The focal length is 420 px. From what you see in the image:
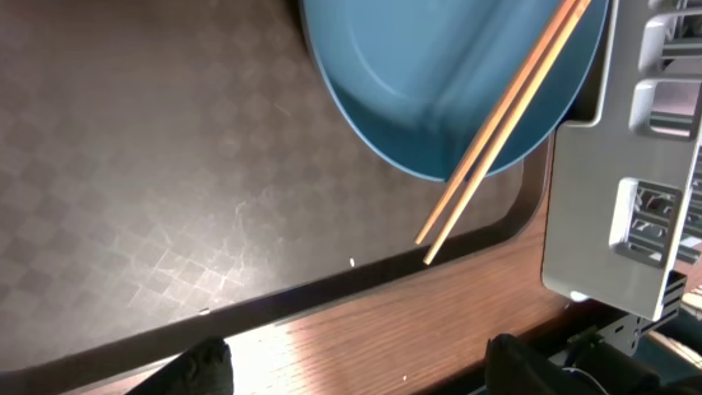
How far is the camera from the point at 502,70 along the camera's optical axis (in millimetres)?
284

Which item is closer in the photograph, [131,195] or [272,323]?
[131,195]

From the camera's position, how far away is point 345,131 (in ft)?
0.839

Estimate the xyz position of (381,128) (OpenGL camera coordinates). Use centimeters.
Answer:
(1.8, 4.1, -24.9)

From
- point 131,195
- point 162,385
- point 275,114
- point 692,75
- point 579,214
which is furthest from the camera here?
point 579,214

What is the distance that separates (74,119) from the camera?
0.192 m

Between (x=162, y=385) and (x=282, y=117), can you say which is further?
(x=282, y=117)

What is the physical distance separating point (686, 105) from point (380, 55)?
0.680ft

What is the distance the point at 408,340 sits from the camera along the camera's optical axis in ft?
1.107

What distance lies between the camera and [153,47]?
198 mm

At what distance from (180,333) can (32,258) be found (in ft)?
0.278

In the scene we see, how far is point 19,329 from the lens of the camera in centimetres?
20.5

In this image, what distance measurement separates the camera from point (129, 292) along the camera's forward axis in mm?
224

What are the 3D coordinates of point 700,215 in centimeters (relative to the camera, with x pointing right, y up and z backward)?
(35.3, -1.9, -41.0)

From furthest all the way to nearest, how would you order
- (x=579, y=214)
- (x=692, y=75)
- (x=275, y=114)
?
(x=579, y=214) → (x=692, y=75) → (x=275, y=114)

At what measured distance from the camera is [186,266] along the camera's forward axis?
0.234 m

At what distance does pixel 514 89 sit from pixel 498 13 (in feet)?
0.245

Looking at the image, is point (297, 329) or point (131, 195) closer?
point (131, 195)

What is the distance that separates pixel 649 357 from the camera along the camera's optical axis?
0.453 metres

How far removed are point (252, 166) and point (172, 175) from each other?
42mm

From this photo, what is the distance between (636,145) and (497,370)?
281mm

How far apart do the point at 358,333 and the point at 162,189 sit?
6.95 inches

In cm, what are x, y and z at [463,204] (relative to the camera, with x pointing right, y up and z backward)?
(6.5, -0.4, -23.9)
